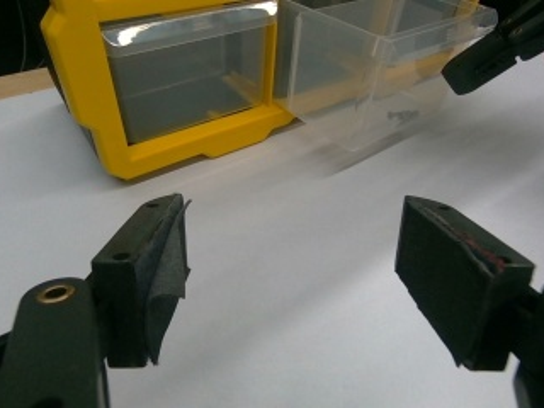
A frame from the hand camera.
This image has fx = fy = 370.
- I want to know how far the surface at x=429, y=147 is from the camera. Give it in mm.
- around 326 millimetres
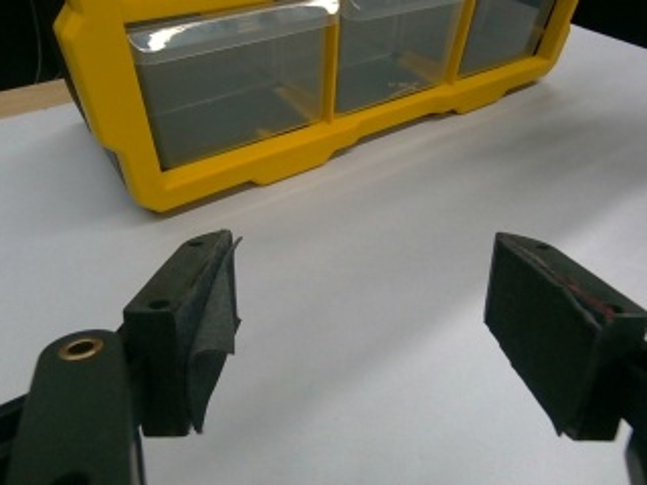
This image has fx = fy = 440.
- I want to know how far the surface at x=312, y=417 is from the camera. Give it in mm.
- around 180 millimetres
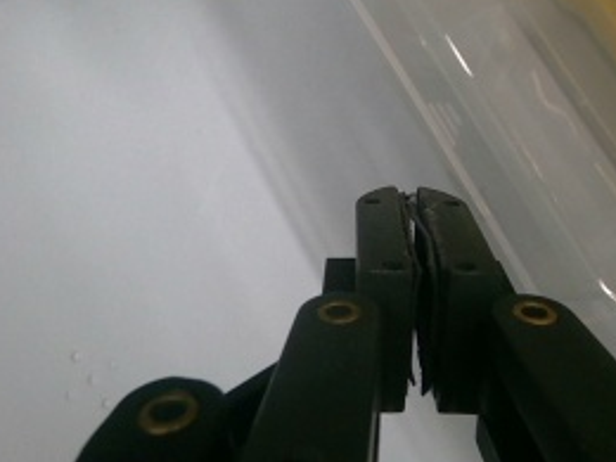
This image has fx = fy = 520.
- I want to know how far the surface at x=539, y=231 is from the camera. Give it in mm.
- around 209 millimetres
